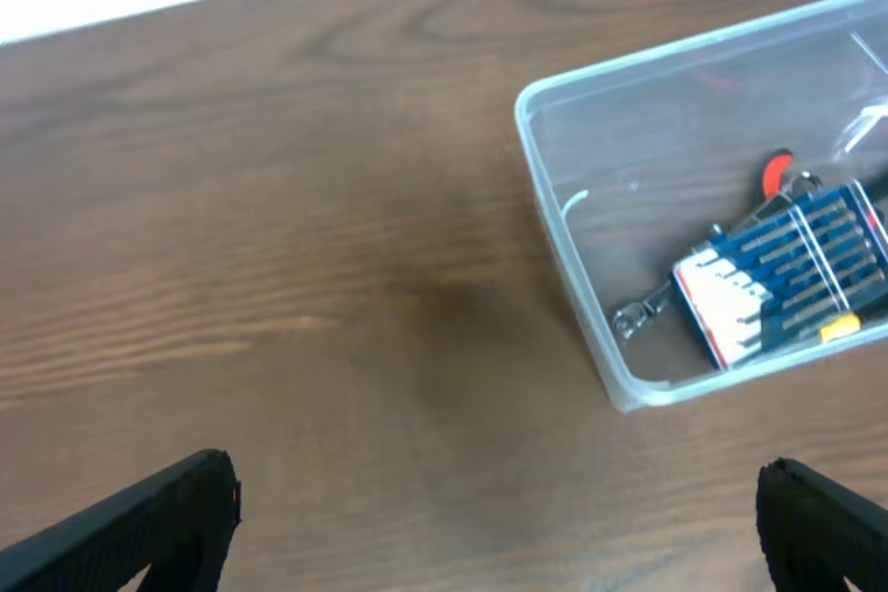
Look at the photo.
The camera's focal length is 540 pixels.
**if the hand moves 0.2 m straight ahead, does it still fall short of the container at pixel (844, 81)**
yes

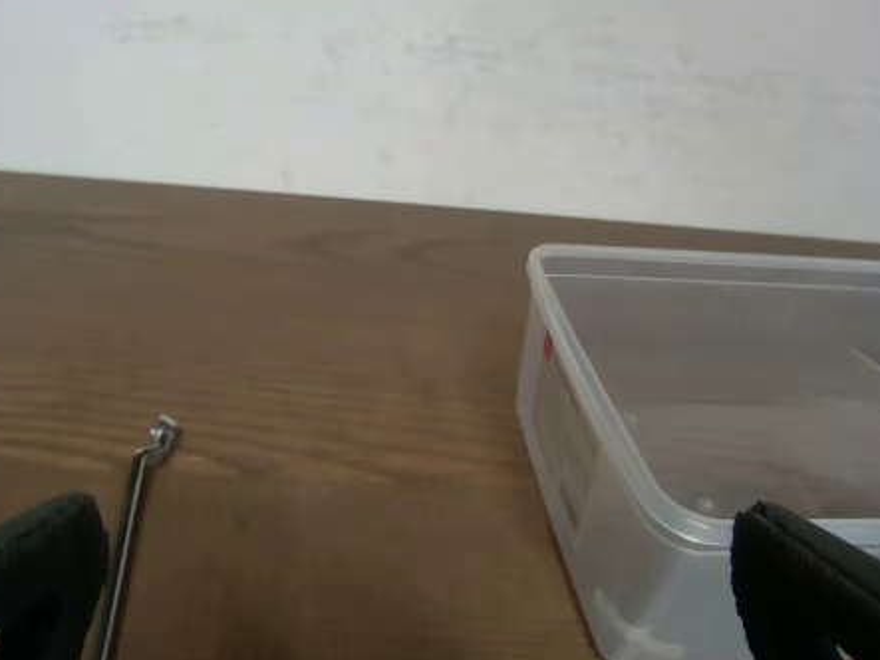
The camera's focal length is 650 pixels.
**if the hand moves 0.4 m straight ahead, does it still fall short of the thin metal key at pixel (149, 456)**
no

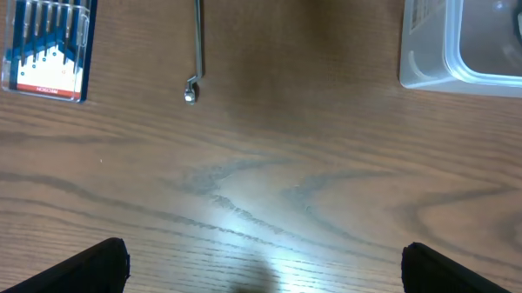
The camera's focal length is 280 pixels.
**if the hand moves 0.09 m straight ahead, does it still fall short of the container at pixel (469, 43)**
yes

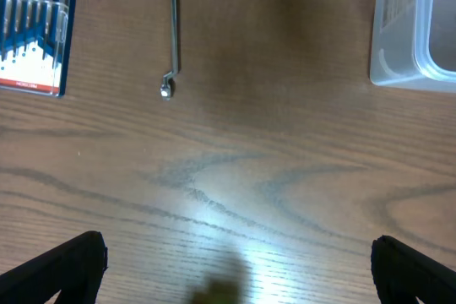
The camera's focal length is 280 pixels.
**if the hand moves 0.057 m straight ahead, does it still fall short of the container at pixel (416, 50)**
yes

